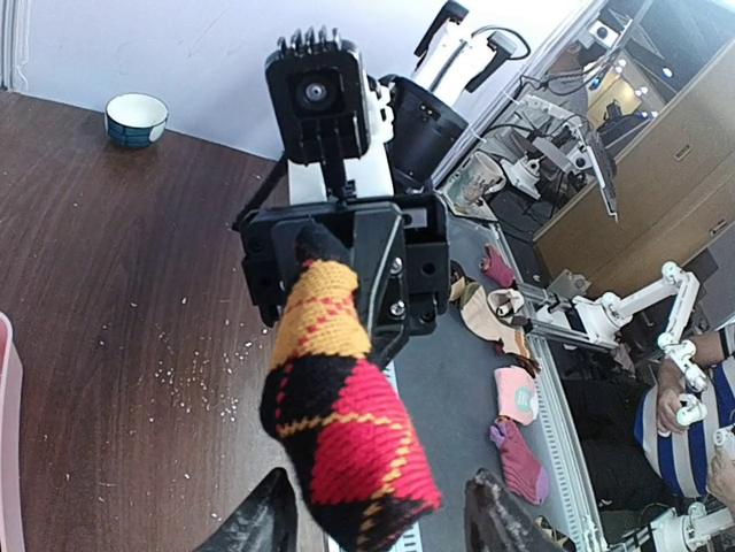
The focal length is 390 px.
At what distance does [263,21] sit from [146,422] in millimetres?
656

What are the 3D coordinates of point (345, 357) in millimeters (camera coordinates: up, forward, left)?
(-17, 92, 8)

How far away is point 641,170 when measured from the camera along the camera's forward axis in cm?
221.3

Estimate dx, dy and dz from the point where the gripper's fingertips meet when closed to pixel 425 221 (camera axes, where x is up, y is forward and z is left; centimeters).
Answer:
(8.6, 9.5, -2.3)

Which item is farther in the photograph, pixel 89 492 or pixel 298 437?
pixel 89 492

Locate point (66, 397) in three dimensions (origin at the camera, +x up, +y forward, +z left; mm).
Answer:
(-118, 314, 337)

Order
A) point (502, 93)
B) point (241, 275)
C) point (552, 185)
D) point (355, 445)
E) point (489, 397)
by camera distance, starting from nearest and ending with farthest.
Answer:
point (355, 445)
point (241, 275)
point (489, 397)
point (502, 93)
point (552, 185)

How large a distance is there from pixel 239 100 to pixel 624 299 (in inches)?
42.02

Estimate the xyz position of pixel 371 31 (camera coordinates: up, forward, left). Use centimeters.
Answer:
(46.8, 60.4, 1.1)

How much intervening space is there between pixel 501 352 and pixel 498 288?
18.3 cm

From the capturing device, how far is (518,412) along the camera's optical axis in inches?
24.33

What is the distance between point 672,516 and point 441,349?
76.7cm

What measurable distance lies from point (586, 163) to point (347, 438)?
91.4 centimetres

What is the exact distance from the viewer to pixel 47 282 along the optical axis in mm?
364

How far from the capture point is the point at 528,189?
137.7 centimetres

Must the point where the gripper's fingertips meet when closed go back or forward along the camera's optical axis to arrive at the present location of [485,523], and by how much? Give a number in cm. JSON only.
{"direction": "back", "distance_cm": 2.0}

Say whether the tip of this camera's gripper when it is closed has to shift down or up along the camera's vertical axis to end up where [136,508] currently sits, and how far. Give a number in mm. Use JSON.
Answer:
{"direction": "down", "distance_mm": 170}

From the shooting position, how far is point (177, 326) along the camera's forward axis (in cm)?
43.9

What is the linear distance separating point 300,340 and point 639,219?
278.5 centimetres

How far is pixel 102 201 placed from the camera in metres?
0.469

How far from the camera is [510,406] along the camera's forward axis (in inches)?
24.33

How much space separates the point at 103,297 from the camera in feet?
1.318

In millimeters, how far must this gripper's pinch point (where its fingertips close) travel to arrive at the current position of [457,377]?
565

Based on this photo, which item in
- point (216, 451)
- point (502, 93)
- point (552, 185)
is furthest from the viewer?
point (552, 185)

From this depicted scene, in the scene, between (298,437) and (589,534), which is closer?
(298,437)

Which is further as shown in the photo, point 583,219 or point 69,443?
point 583,219

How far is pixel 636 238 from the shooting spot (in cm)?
217.3
